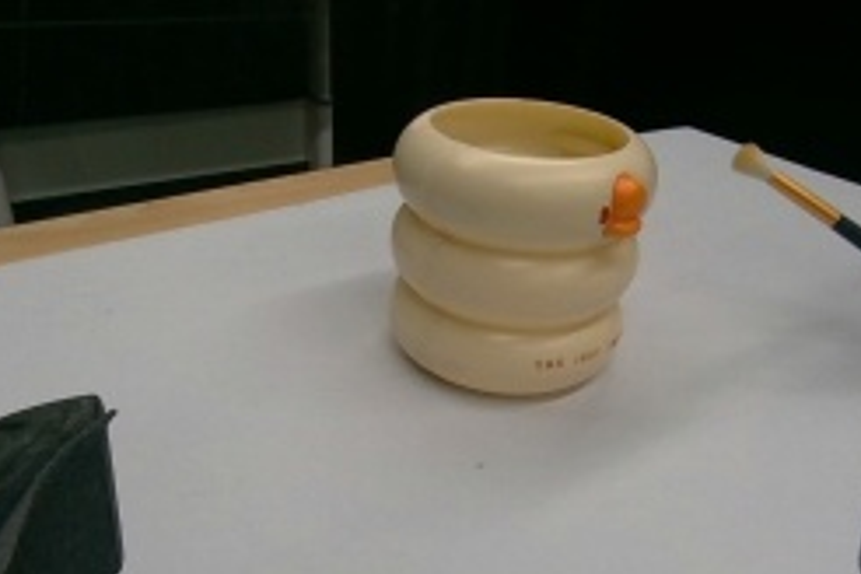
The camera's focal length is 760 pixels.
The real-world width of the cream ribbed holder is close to 0.096 metres.
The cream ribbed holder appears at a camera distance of 0.273 metres.
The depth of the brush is 0.339 metres.
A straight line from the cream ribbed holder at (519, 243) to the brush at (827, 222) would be 0.163 metres long.
